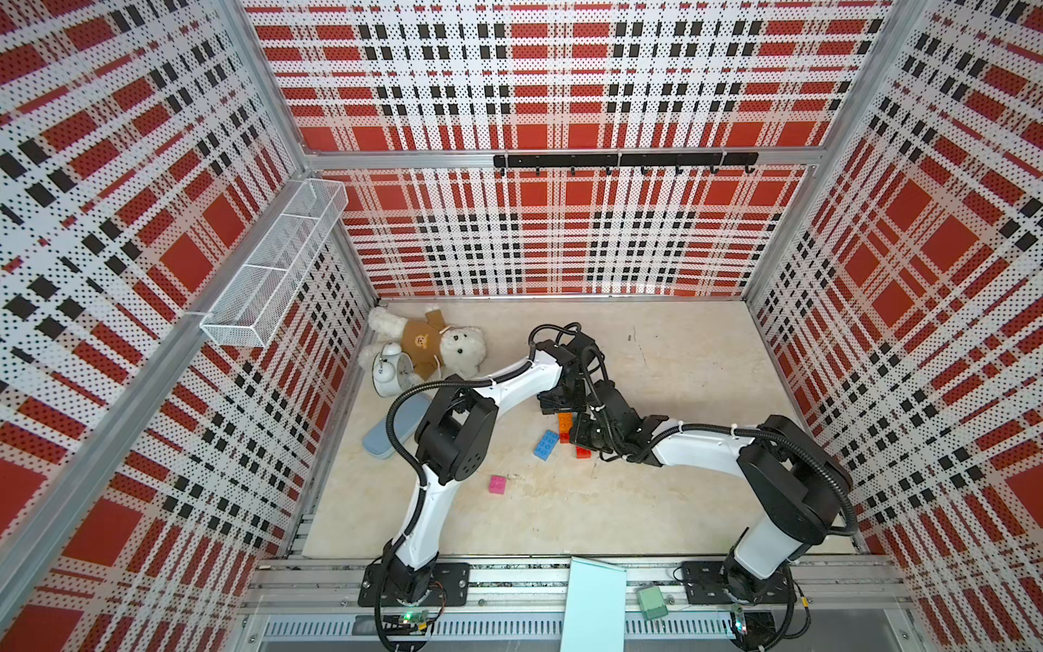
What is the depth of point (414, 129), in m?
0.878
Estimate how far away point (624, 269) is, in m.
1.233
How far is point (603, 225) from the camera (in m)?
1.093
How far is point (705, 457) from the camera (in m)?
0.561
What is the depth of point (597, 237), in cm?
112.8
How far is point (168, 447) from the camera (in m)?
0.597
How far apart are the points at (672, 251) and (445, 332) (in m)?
0.690
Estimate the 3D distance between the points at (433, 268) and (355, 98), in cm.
47.2
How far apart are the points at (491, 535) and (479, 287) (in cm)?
73.4
